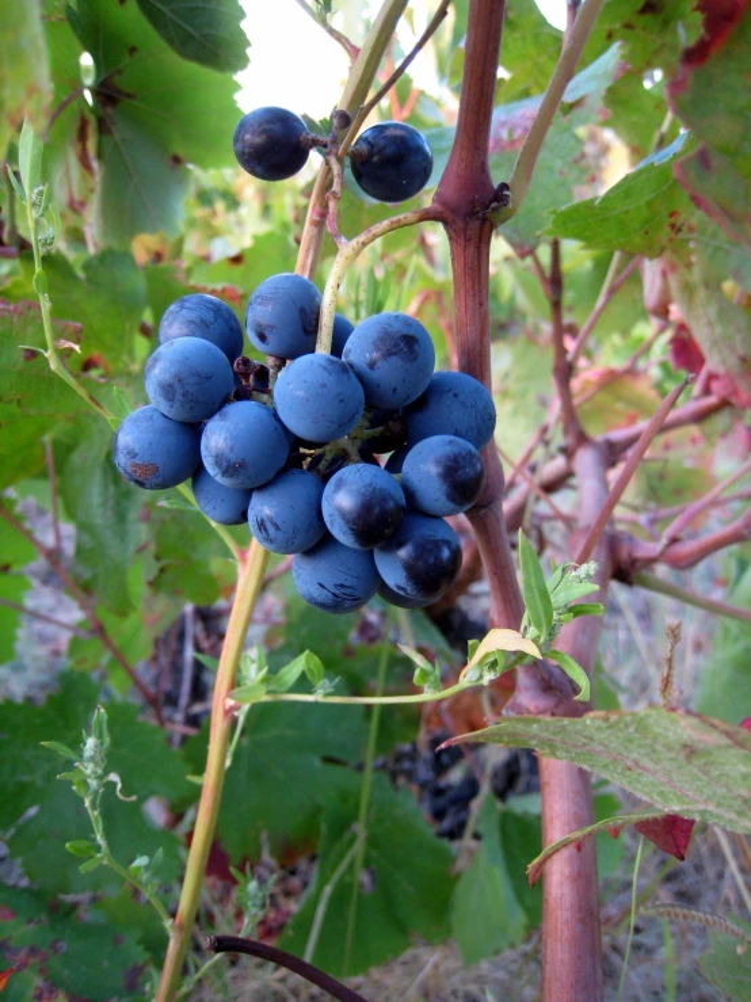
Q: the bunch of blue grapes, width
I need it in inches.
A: approximately 2 in
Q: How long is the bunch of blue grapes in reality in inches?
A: approximately 3 in
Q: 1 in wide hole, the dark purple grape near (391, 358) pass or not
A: yes
